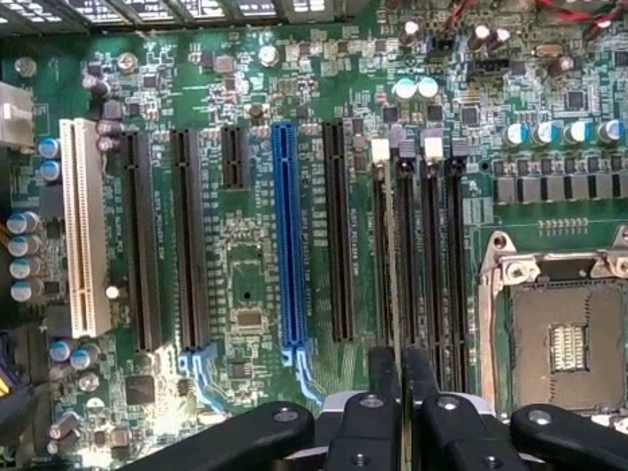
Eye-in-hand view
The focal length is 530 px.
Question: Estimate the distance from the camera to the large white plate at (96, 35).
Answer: No large white plate in view, so I can't say.

